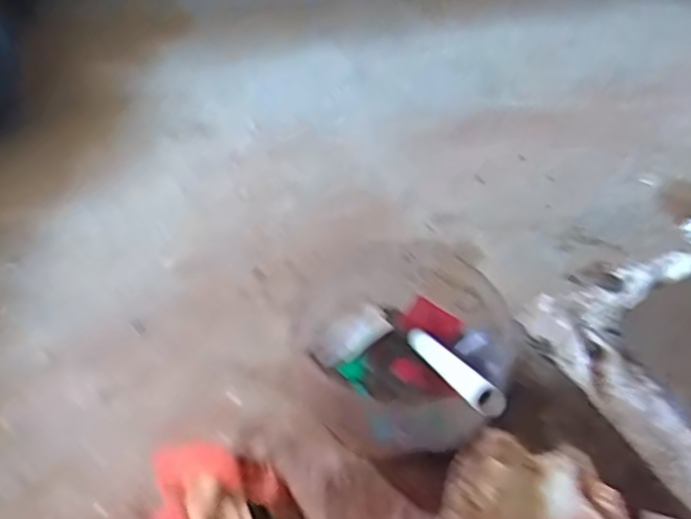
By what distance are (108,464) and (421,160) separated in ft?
2.430

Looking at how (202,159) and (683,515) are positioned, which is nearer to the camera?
(683,515)

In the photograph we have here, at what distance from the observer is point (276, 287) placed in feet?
2.929

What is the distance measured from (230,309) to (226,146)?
412 millimetres

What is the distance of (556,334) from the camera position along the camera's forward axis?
82.1 cm

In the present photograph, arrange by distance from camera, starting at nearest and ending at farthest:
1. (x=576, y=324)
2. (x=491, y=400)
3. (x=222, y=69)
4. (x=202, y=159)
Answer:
(x=491, y=400) → (x=576, y=324) → (x=202, y=159) → (x=222, y=69)

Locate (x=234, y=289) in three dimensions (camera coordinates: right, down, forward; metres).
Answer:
(-0.158, 0.043, 0.895)

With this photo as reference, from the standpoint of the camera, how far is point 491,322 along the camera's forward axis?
2.508ft

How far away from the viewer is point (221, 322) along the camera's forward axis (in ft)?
2.791

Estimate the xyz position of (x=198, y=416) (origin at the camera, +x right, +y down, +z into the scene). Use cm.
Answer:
(-17.2, 18.4, 73.7)

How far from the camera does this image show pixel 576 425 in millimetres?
727

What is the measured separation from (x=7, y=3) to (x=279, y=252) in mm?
854

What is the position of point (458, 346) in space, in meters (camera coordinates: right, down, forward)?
(0.139, 0.107, 0.775)

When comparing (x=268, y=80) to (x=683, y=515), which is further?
(x=268, y=80)

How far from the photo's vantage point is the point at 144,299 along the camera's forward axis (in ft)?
2.863

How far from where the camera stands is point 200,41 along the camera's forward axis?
1.524 metres

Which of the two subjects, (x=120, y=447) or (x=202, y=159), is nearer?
(x=120, y=447)

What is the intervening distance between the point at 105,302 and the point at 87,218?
180 mm

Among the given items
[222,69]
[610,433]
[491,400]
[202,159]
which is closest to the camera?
[491,400]

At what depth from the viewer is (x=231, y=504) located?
0.431m

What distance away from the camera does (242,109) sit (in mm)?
1243

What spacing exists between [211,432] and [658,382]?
0.538 m

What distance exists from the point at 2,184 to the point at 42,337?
381 millimetres
